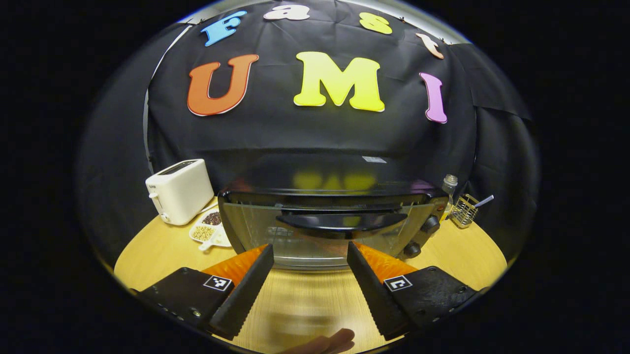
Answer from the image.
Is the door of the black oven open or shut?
The oven door is shut.

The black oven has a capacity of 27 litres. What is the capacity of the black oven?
The black oven has a capacity of 27 litres.

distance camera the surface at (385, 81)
465 millimetres.

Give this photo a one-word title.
Kitchenette

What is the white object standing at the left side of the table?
A white toaster

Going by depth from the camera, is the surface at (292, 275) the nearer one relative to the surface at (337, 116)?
Yep.

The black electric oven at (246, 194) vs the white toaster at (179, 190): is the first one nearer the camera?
Yep.

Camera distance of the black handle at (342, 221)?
158 millimetres.

